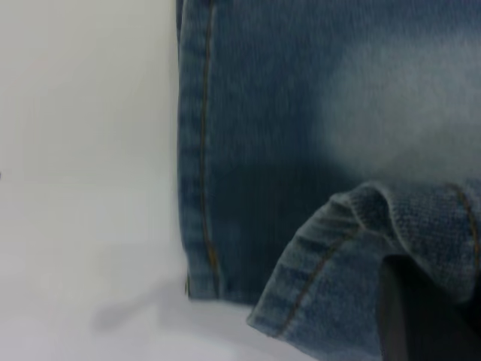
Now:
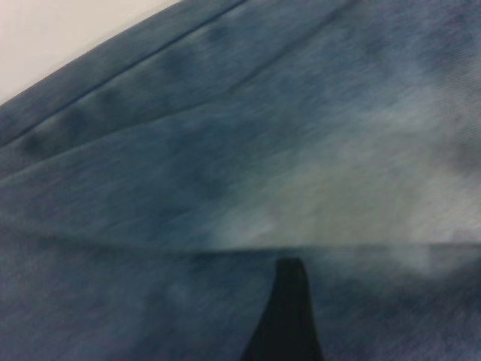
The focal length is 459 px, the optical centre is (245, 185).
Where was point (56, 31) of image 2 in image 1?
out of view
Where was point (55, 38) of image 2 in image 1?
out of view
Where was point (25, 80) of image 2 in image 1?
out of view
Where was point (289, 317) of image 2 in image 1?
on the gripper
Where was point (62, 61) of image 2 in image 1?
out of view
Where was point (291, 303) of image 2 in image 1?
on the gripper
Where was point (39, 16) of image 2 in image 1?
out of view
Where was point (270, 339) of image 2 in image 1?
on the gripper
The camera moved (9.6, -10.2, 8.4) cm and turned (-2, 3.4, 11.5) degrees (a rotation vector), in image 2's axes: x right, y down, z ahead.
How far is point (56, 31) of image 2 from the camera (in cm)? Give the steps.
Match in image 1: out of view, so can't triangulate
Estimated depth ≈ 22.9 cm
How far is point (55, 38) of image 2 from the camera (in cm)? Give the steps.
Match in image 1: out of view, so can't triangulate
Estimated depth ≈ 22.8 cm
